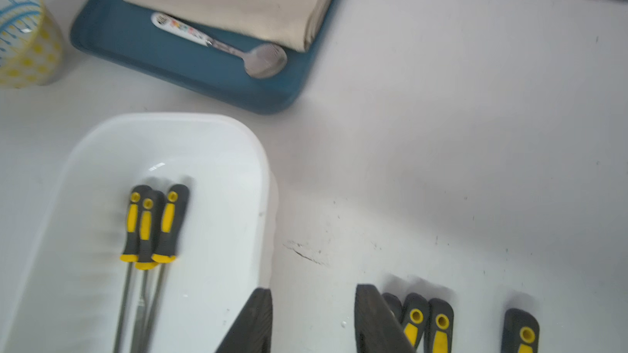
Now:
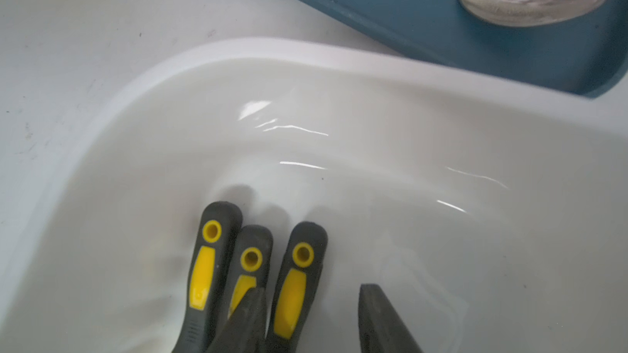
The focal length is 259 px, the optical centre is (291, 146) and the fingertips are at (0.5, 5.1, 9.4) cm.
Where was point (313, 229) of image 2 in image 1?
[180, 186]
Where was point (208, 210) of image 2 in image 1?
[133, 189]
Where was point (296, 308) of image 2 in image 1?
[170, 219]
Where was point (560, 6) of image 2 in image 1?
[277, 67]
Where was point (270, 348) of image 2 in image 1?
[160, 238]
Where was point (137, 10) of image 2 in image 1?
[90, 103]
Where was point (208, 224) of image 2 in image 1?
[133, 195]
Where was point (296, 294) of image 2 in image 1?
[170, 213]
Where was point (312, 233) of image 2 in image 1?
[179, 188]
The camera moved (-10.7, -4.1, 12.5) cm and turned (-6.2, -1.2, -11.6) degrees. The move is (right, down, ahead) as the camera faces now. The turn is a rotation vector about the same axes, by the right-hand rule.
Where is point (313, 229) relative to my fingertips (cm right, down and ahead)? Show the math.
In image 1: (180, 186)
Lens distortion: small
Without the rotation = (180, 186) rotated by (6.2, 1.2, 11.6) degrees = (184, 135)
Disparity in x = 184 - 313 = -129 px
Pixels from centre = 184 - 291 = -107 px
Depth = (focal length * move right - pixels from centre * move ahead) / disparity = (259 * (-10.7) - (-107) * 12.5) / (-129) = (-2771.3 - (-1337.5)) / (-129) = -1433.8 / (-129) = 11.1 cm
Right of the camera ≈ 0.9 cm
Down from the camera ≈ 3.3 cm
Offset = (right, down, depth) - fingertips = (0.9, 3.3, 11.1) - (0.5, 5.1, 9.4) = (0.4, -1.8, 1.7) cm
Would closing now pinch that exact spot? no
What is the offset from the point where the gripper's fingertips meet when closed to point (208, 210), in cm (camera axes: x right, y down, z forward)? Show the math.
In image 1: (133, 189)
Lens distortion: small
Without the rotation = (133, 189) rotated by (6.2, 1.2, 11.6) degrees = (139, 129)
Disparity in y = 129 - 210 = -81 px
Pixels from centre = 129 - 146 = -17 px
Depth = (focal length * move down - pixels from centre * move ahead) / disparity = (259 * (-4.1) - (-17) * 12.5) / (-81) = (-1061.9 - (-212.5)) / (-81) = -849.4 / (-81) = 10.5 cm
Right of the camera ≈ -3.4 cm
Down from the camera ≈ 2.4 cm
Offset = (right, down, depth) - fingertips = (-3.4, 2.4, 10.5) - (0.5, 5.1, 9.4) = (-3.9, -2.7, 1.1) cm
Would closing now pinch that exact spot? no
